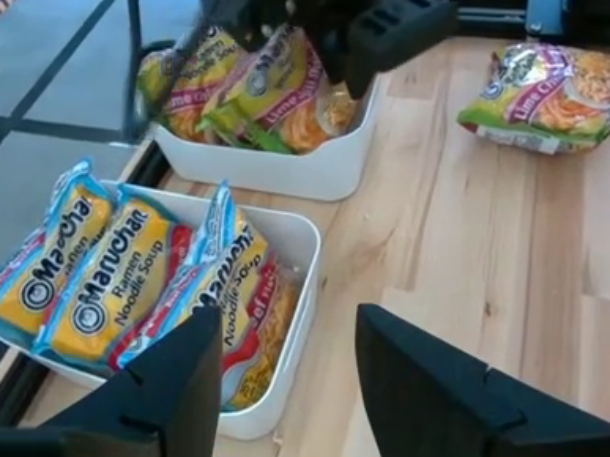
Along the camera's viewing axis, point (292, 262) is 14.6 inches out.
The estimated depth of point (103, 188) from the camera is 14.3 inches.
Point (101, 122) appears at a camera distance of 70.1 inches.
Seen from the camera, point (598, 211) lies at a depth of 16.8 inches.
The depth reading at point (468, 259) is 16.2 inches.
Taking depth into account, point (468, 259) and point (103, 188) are 11.1 inches apart.
